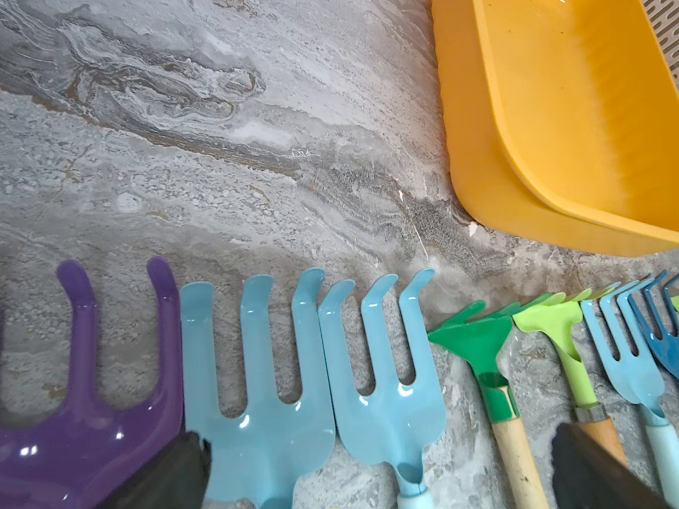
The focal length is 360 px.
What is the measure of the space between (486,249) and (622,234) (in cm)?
9.1

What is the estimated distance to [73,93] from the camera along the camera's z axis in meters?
0.194

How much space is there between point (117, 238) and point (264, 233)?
2.60 inches

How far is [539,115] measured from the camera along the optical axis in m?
0.319

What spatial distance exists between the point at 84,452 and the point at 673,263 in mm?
474

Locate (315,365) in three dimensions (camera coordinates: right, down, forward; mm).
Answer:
(-11, 52, 187)

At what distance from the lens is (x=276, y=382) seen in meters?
0.184

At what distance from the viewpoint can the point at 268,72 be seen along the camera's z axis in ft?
0.779

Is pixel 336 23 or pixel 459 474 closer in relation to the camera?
pixel 459 474

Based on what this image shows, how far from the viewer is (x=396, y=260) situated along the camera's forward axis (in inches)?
8.92

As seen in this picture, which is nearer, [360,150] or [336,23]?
[360,150]

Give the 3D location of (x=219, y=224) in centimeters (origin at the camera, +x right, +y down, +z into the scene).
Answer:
(-6.2, -1.5, 19.8)

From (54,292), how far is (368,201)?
16.1 cm

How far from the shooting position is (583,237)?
24.5 cm

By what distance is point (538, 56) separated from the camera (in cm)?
34.9

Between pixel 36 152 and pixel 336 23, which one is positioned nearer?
pixel 36 152

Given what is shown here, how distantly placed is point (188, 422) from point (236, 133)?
0.469 feet

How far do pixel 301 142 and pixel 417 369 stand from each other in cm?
14.7

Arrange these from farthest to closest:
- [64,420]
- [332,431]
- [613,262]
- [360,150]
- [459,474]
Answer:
[613,262] > [360,150] > [459,474] > [332,431] > [64,420]

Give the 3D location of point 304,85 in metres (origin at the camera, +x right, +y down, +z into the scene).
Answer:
(-0.022, -0.107, 0.244)

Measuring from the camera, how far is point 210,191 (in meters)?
0.202

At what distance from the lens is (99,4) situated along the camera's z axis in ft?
0.700

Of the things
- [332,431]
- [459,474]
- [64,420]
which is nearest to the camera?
[64,420]
